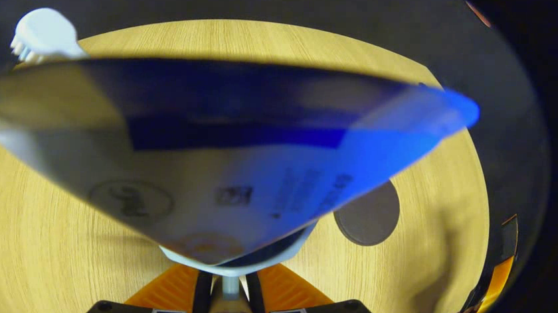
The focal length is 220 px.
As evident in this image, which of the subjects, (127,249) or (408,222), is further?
(408,222)

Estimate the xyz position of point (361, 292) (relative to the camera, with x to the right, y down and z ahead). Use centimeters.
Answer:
(13.9, 21.9, 23.9)

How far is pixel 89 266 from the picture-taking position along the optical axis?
162 millimetres

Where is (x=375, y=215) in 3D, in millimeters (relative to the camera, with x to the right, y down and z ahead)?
(154, 96, 293)

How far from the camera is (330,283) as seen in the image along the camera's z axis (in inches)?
9.25

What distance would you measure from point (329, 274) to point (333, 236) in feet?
0.20

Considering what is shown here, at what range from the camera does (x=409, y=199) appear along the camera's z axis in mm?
319

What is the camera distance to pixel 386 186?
31.7 centimetres

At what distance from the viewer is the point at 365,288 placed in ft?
0.79

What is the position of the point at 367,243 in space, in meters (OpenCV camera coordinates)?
(0.138, 0.139, 0.271)

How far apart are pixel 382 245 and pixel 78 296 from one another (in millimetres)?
475

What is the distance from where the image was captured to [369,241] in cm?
27.3

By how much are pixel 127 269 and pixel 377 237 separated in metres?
0.36

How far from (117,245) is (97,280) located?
3.06 inches

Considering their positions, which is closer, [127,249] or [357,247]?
[127,249]

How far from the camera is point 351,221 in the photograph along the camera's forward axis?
27.9 cm

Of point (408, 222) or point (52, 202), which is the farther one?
point (408, 222)

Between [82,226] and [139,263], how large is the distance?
0.354 ft

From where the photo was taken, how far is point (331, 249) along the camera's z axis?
0.836ft

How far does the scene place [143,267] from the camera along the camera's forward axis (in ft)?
0.63

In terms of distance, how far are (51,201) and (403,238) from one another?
1.894ft
